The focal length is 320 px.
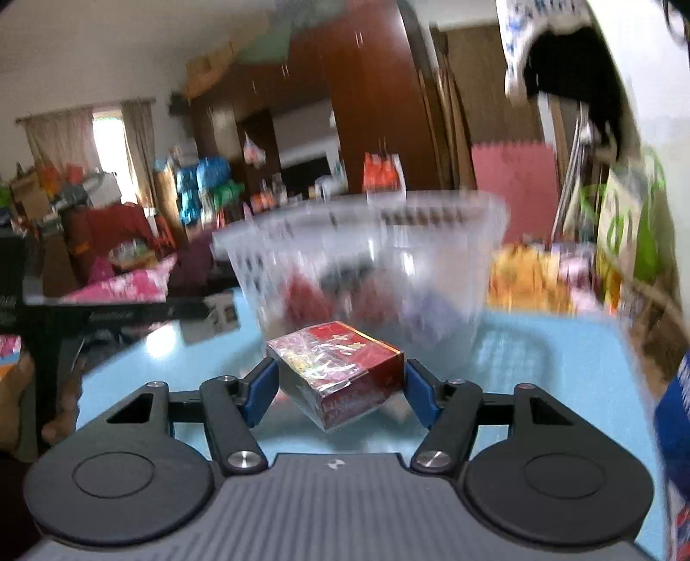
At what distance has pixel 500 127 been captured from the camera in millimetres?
2195

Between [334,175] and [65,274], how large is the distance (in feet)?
8.817

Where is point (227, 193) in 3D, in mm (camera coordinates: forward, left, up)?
(2991, 1153, 957)

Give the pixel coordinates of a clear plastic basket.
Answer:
[365,267]

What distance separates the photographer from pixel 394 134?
222.1 cm

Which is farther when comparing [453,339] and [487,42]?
[487,42]

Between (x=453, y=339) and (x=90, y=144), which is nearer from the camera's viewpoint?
(x=453, y=339)

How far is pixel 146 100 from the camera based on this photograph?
291.3cm

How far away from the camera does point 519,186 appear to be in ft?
7.308

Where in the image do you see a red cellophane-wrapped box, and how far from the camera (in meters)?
[341, 367], 0.117 meters

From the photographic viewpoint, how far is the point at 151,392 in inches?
3.03

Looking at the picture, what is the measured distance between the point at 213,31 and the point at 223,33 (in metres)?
0.138

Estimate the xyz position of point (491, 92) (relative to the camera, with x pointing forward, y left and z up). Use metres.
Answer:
(2.100, -1.243, 1.627)

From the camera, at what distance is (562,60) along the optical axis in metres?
0.706

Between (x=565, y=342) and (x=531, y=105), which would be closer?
(x=565, y=342)

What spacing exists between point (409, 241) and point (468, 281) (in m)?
0.066

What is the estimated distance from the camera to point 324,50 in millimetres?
2144

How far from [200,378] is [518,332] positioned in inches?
12.95

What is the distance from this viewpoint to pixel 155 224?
10.417 feet

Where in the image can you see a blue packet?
[673,431]
